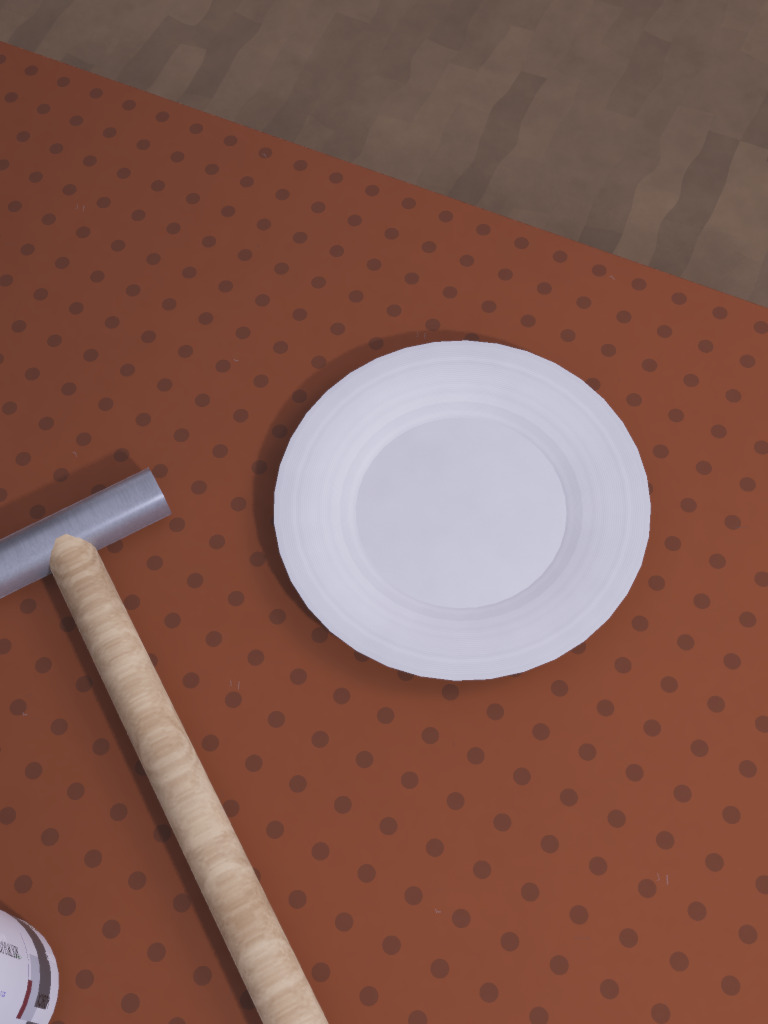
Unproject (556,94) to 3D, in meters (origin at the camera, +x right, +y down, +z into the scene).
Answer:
(0.244, -0.592, 1.828)

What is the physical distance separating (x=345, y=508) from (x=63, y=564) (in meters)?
0.146

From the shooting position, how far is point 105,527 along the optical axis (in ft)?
2.156

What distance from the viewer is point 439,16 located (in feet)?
6.233

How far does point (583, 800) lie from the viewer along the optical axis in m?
0.611

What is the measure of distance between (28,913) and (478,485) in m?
0.304

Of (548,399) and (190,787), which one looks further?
(548,399)

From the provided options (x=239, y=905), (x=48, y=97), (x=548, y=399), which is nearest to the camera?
(x=239, y=905)

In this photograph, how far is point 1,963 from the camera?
50.3cm

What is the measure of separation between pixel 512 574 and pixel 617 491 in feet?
0.229

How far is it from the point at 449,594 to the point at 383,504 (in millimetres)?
61

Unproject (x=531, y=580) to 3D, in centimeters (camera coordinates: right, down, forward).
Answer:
(7.5, 3.5, 65.5)

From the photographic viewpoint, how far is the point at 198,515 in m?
0.682

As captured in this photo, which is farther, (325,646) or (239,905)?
(325,646)

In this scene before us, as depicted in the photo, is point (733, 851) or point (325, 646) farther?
point (325, 646)

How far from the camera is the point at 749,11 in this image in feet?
6.171

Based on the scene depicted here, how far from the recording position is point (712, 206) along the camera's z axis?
5.692 ft

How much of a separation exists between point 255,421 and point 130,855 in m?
0.238

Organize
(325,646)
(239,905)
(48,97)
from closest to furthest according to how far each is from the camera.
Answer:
(239,905) < (325,646) < (48,97)

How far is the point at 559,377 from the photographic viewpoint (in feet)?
2.272

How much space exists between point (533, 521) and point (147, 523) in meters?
0.200

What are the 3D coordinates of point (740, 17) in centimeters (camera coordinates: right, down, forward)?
(51.9, -71.9, 187.7)

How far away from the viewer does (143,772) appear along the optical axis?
2.050 ft
